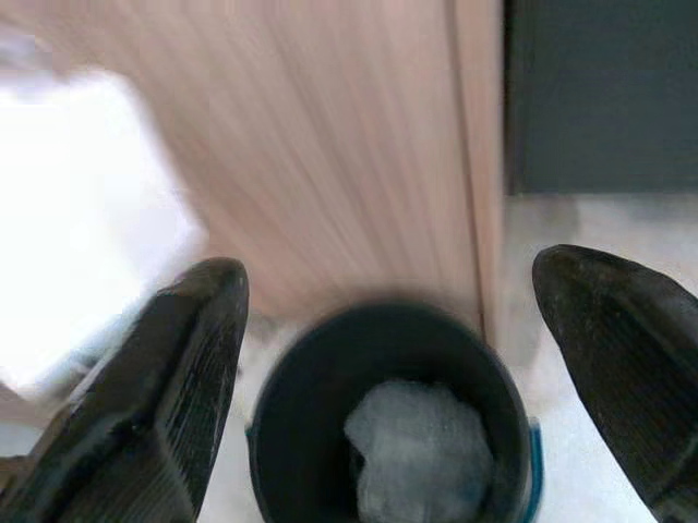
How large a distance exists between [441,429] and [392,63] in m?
0.441

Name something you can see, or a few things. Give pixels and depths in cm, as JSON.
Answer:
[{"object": "crumpled pale wad", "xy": [414, 446], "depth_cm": 55.6}]

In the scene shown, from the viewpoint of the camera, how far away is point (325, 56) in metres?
0.278

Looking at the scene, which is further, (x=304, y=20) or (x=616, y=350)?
(x=304, y=20)

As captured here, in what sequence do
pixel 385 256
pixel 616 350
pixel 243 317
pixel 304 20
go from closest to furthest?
pixel 616 350 < pixel 243 317 < pixel 304 20 < pixel 385 256

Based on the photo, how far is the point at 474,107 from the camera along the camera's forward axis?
292mm

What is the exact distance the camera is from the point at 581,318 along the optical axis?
82 mm

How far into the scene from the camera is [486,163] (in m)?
0.342

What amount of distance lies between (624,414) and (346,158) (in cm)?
32.2

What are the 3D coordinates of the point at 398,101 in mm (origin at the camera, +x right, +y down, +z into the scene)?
(36, -102, 302)

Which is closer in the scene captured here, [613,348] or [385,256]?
[613,348]

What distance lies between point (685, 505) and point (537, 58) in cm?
44.4

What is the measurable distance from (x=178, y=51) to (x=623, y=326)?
313mm

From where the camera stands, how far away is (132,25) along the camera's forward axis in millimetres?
284

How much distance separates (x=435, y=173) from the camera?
36.9 centimetres

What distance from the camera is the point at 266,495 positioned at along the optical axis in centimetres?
44.6

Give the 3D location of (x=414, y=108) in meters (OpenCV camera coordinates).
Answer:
(0.047, -0.099, 0.305)

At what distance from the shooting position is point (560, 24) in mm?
390
